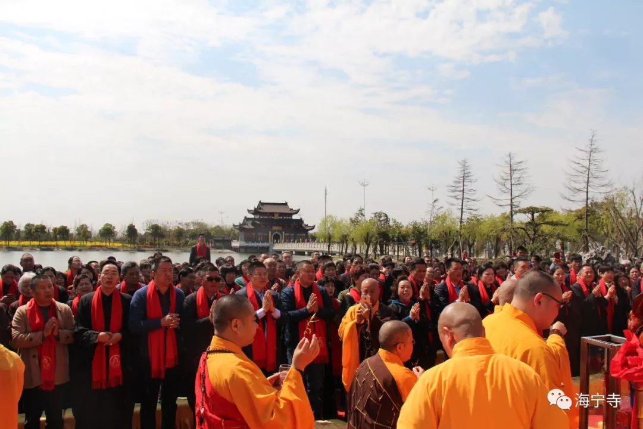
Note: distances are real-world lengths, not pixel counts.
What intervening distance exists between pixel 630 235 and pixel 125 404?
25.5 m

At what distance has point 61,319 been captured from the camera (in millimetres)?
5051

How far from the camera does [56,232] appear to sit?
45719mm

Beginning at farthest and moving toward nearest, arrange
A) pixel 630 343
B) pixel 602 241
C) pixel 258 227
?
pixel 258 227 > pixel 602 241 > pixel 630 343

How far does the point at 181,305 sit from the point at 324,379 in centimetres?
200

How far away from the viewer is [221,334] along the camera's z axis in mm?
2885

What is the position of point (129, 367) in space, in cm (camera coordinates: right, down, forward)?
(-203, 162, 523)

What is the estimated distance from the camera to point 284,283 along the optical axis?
9031 millimetres

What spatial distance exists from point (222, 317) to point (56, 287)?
4.92m

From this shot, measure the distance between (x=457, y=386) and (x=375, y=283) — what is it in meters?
3.34

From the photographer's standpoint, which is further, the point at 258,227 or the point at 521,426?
the point at 258,227

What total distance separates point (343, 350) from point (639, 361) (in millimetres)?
2639

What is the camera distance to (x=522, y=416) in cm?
215

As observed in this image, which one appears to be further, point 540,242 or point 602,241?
point 602,241

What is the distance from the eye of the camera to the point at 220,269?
7.65 metres

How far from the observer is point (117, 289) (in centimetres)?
542

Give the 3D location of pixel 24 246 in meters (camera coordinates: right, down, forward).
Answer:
(-26.11, 2.85, 43.53)

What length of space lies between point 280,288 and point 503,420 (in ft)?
22.2

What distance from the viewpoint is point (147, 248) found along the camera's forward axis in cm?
4956

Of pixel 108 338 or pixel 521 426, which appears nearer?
pixel 521 426

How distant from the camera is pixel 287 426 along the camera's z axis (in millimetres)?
2639

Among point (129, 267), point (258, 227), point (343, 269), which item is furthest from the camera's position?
point (258, 227)

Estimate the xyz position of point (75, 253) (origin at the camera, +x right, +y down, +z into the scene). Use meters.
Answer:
(-19.27, 3.06, 38.91)
